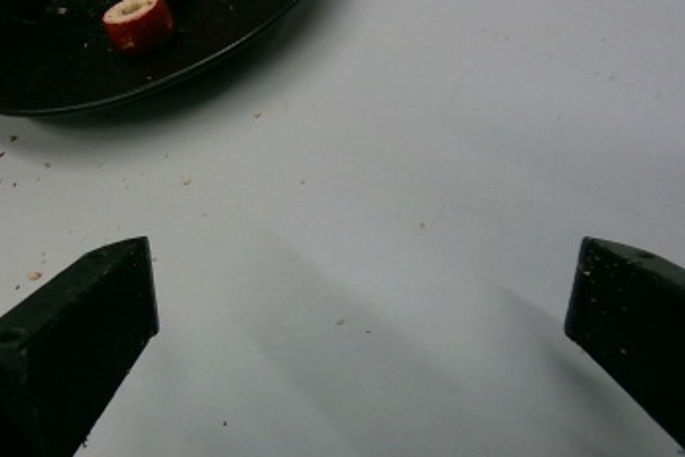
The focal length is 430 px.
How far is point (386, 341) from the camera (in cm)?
11.3
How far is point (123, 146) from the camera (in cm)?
17.8
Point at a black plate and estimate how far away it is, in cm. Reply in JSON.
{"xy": [44, 67], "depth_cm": 20.0}
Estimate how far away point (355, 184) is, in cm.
14.4
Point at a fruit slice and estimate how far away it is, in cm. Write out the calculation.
Pixel: (138, 26)
Endpoints: (109, 38), (167, 9)
Size in the image = sqrt((167 - 109)^2 + (38 - 9)^2) = 65 px
Physical size: about 2.8 cm
Depth = focal length * physical size / size in the image = 430 * 2.8 / 65 = 18.5 cm
